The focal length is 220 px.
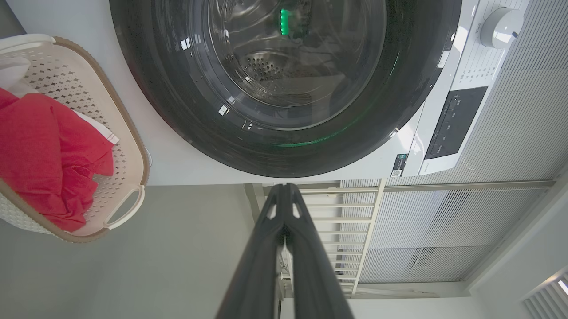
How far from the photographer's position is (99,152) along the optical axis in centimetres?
40.3

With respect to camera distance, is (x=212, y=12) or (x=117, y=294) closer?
(x=212, y=12)

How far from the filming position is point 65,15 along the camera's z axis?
34.6 centimetres

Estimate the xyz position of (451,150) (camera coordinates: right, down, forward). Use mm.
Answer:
(328, -39, 417)

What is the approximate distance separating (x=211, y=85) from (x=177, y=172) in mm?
220

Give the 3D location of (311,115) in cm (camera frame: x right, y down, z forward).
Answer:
(5.3, -10.9, 43.4)

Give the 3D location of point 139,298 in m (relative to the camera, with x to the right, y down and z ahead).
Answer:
(-0.456, 0.402, 0.655)

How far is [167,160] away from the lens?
483 mm

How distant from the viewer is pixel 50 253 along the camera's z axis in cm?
39.9

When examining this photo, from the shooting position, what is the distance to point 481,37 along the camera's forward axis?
322mm

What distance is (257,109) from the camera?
44.0 centimetres

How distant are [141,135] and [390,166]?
0.53 m

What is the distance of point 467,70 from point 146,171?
2.130ft

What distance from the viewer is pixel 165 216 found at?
78.0 cm

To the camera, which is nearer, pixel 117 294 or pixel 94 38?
pixel 94 38

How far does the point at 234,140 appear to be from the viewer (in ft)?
1.45

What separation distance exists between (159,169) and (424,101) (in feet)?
1.81

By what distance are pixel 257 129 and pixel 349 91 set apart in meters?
0.19

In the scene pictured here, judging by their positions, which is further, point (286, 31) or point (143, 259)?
point (143, 259)

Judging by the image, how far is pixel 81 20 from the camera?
1.145 feet

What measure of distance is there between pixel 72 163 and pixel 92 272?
11.84 inches
